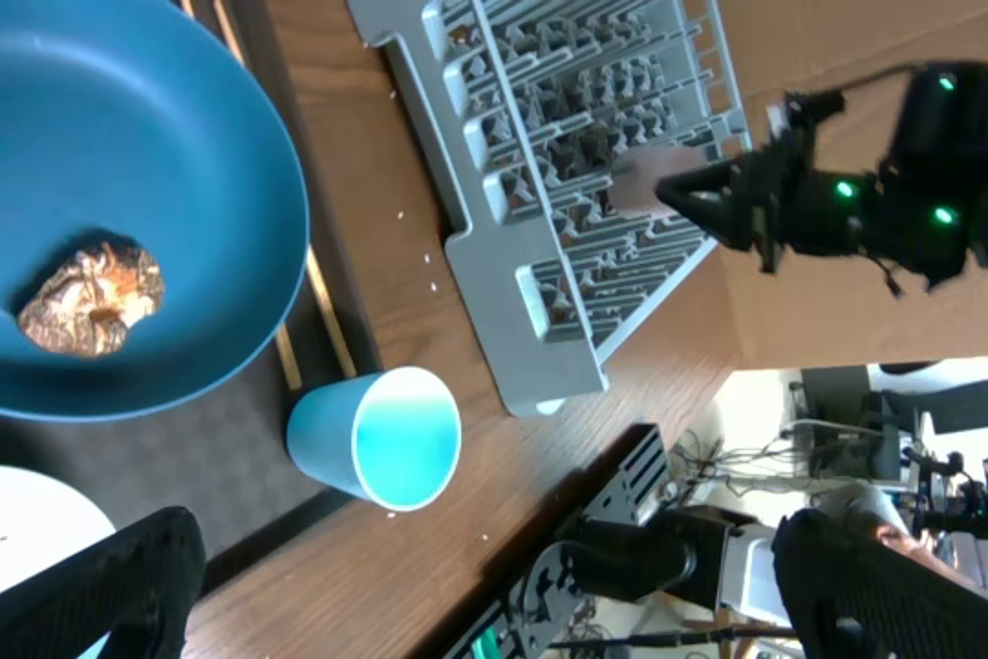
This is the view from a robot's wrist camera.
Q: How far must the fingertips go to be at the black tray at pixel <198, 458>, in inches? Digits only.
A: 10.8
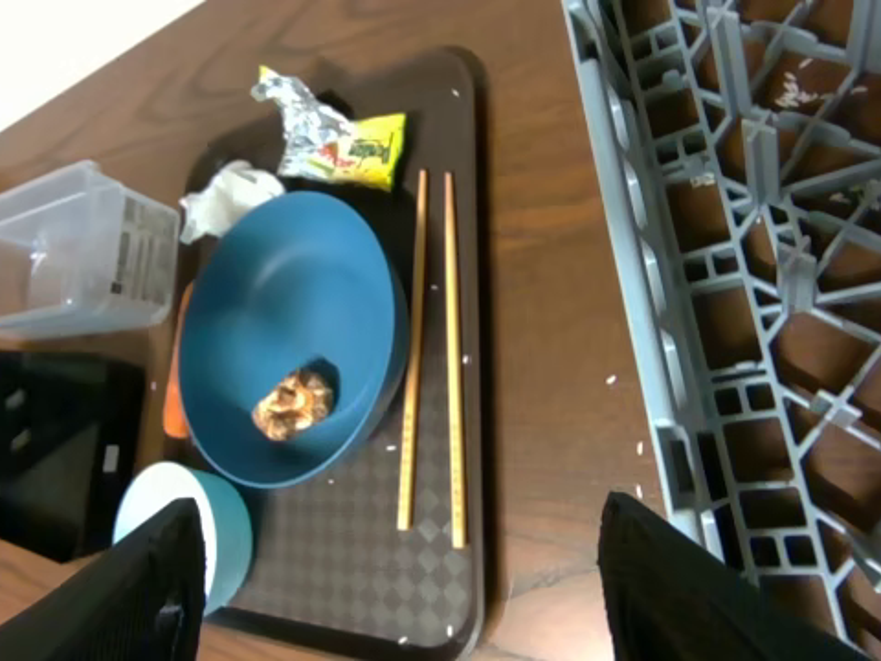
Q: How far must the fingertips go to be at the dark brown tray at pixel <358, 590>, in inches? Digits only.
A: 12.7
